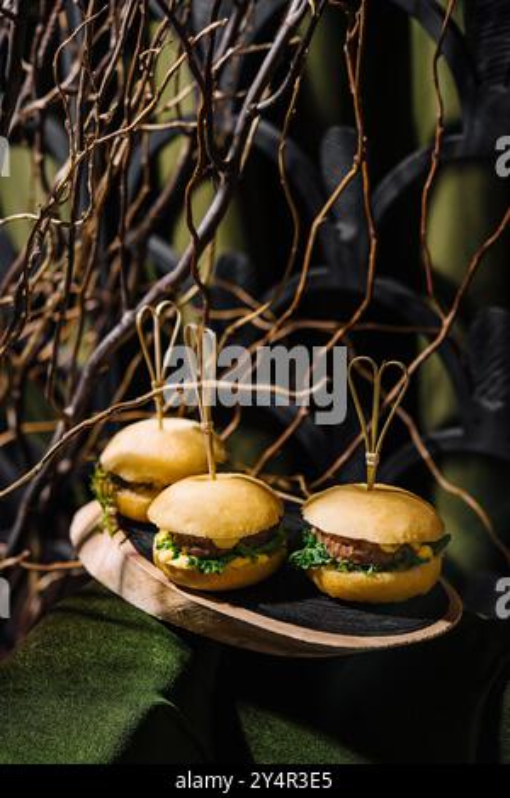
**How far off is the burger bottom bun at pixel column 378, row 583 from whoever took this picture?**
0.643 metres

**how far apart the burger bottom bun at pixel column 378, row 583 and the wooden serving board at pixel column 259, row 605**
0.057 metres

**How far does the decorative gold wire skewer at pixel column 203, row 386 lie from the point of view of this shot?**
0.653 metres

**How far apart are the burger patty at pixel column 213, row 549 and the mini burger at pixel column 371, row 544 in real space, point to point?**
0.072 metres

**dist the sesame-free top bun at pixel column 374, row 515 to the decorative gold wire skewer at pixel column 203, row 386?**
0.097 metres

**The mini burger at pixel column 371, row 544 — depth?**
0.641 metres

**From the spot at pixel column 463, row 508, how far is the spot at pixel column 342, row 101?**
0.236 metres

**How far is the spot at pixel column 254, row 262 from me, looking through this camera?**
0.832 metres

